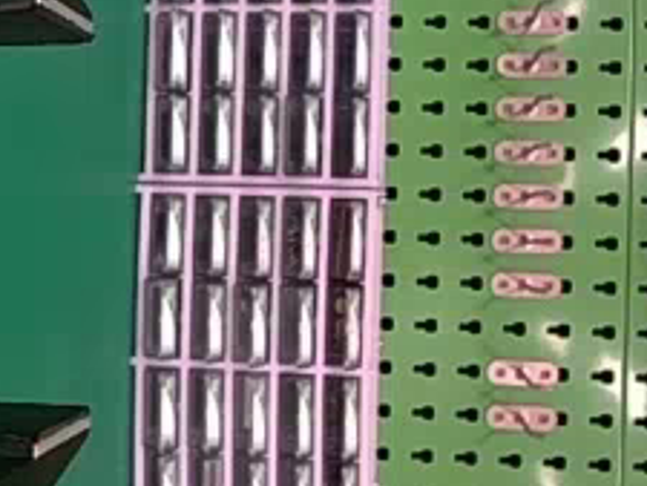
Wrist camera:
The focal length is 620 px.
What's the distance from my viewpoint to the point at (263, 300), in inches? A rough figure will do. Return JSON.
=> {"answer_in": 22}
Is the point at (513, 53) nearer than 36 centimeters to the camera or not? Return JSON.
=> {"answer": false}
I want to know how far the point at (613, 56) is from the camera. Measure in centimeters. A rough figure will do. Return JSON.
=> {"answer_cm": 67}
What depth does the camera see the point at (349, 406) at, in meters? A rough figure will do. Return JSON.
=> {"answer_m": 0.56}
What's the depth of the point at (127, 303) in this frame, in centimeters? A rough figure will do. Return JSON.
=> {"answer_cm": 58}
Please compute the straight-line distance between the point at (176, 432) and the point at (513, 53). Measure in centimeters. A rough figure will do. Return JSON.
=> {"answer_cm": 53}
